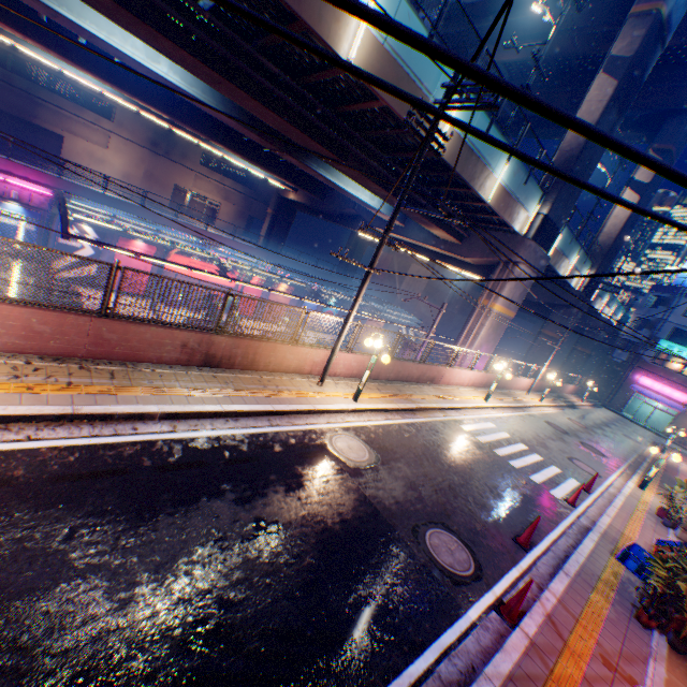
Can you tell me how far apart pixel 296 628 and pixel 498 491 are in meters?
7.87

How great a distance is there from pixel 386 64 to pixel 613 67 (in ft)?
54.5

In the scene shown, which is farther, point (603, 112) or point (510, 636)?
point (603, 112)

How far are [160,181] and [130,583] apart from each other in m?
50.2

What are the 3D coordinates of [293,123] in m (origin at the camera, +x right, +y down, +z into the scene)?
(-1.95, -8.58, 13.43)

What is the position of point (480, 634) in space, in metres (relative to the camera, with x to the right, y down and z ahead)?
(2.17, 4.62, 5.45)

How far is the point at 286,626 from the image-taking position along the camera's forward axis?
14.5 feet

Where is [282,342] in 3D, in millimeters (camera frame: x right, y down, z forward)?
(-1851, -16, 10484)

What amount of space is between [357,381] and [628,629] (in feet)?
30.5

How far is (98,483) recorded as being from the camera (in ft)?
17.0

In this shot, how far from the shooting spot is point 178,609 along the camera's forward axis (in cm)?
410

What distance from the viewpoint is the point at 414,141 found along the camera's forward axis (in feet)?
47.8

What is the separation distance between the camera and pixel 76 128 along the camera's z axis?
122 ft

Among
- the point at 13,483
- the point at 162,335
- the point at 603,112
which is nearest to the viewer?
the point at 13,483

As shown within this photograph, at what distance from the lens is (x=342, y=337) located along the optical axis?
36.2 feet

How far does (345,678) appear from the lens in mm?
4137

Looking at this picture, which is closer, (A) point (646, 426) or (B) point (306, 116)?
(B) point (306, 116)

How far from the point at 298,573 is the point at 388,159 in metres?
16.8

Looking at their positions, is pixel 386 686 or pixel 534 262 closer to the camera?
pixel 386 686

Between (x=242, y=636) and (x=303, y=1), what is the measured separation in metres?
13.3

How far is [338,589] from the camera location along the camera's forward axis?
518 centimetres

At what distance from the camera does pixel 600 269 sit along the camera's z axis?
3048 cm

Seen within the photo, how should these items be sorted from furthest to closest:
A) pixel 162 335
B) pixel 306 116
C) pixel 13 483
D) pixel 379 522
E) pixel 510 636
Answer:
1. pixel 306 116
2. pixel 162 335
3. pixel 379 522
4. pixel 510 636
5. pixel 13 483
